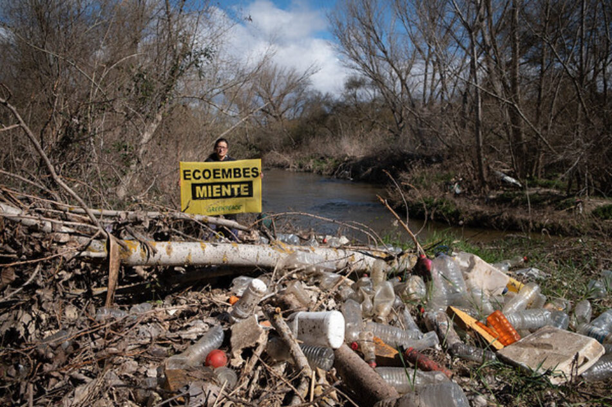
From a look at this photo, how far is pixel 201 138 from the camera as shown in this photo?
398 inches

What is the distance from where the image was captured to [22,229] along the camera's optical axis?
265 centimetres

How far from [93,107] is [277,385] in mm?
5395

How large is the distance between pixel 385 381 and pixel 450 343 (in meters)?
0.86

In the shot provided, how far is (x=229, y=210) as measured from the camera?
5066 mm

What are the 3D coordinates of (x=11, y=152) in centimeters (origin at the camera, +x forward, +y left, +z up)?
(523, 377, 65)

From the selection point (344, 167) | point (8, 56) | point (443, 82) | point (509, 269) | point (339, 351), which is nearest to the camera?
point (339, 351)

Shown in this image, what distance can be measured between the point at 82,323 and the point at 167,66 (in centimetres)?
694

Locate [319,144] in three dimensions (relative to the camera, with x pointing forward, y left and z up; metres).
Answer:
(28.66, -0.97, 4.15)

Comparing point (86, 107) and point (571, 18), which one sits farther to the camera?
point (571, 18)

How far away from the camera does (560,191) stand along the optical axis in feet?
37.4

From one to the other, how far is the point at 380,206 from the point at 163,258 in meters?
11.2

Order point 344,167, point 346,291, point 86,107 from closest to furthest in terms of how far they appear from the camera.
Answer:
point 346,291
point 86,107
point 344,167

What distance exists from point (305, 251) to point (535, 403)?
210cm

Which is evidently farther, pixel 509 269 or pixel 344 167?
pixel 344 167

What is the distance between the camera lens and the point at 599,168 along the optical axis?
9859 mm

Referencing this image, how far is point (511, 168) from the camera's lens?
13852mm

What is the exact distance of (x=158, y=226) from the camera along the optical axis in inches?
138

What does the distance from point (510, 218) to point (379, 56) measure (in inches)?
521

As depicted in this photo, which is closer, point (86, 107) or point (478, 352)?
point (478, 352)

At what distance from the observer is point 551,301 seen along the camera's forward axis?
12.3 feet

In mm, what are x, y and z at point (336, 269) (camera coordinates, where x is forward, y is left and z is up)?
(3832, -287, -616)

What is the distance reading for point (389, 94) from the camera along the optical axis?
22.9 meters
